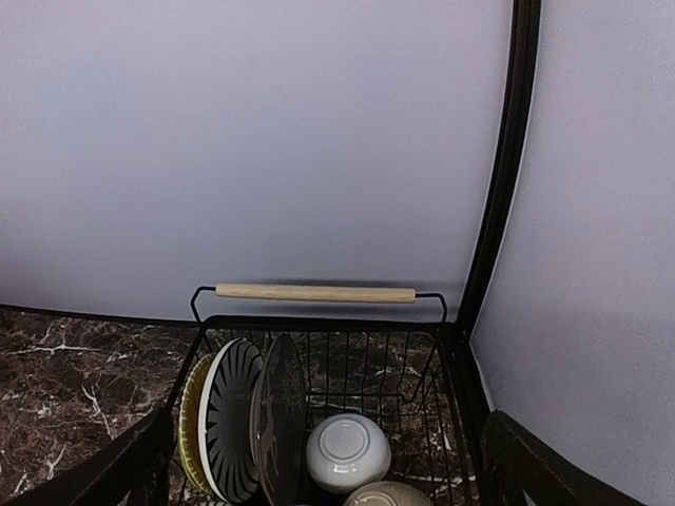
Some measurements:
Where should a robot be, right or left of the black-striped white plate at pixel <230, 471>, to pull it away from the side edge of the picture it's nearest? right
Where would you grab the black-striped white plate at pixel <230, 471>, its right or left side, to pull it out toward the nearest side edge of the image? left
